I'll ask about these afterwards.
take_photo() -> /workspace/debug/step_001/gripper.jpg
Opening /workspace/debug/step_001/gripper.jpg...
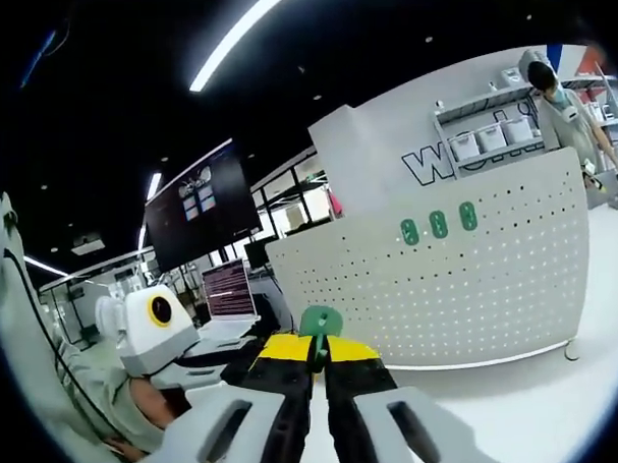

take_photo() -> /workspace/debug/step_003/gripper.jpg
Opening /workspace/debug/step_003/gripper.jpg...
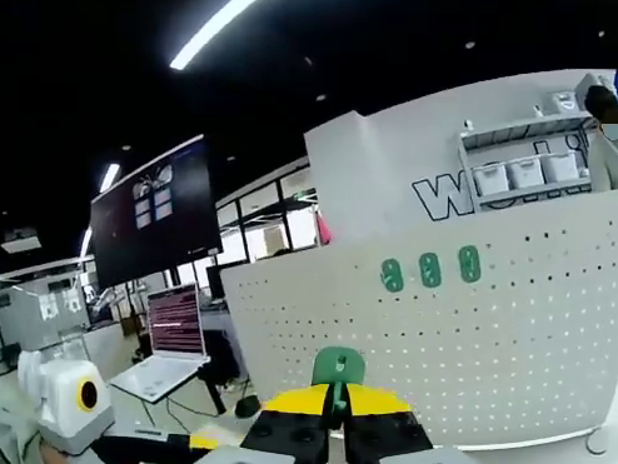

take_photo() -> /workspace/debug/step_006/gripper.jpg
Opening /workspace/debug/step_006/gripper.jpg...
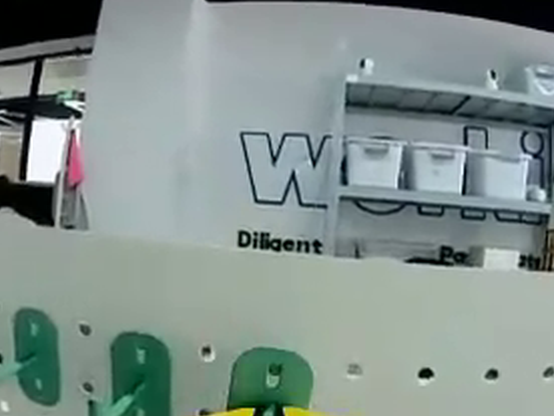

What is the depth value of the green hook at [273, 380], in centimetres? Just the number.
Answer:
13.6
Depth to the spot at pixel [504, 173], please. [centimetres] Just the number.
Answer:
200.7
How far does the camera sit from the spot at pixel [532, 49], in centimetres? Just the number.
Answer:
249.3
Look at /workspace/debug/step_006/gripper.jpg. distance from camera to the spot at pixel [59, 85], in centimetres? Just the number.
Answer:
344.0
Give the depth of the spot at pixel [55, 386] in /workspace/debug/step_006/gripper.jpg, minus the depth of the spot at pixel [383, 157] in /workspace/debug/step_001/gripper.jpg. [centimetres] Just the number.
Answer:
-247.7
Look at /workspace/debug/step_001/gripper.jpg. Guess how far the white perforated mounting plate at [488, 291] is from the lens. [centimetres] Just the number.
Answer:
25.4
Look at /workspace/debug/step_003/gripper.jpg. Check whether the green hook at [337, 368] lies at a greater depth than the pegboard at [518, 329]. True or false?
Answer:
false
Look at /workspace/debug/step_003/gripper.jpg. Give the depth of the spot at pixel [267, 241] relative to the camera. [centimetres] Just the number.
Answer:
459.8
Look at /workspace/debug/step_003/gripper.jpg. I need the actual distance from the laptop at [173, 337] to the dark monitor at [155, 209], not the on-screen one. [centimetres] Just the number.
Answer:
42.6
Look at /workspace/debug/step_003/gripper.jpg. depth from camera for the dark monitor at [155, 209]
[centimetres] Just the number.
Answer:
70.4
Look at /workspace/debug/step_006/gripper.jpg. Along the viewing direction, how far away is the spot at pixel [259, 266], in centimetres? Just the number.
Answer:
14.1
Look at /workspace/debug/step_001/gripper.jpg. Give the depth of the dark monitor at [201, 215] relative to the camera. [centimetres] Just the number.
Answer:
72.9
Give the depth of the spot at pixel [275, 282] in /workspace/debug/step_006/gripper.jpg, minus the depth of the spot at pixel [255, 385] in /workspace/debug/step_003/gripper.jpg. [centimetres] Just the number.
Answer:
-38.0
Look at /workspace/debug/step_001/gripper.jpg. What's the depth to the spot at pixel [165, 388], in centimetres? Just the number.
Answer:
9.3
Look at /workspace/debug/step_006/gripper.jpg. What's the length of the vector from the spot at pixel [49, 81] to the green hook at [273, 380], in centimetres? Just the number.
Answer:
414.2
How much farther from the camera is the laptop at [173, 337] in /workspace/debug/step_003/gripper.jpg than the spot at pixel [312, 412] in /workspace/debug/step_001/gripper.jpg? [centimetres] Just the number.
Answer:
42.7
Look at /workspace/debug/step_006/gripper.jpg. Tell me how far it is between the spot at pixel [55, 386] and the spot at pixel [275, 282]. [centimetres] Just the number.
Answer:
10.7
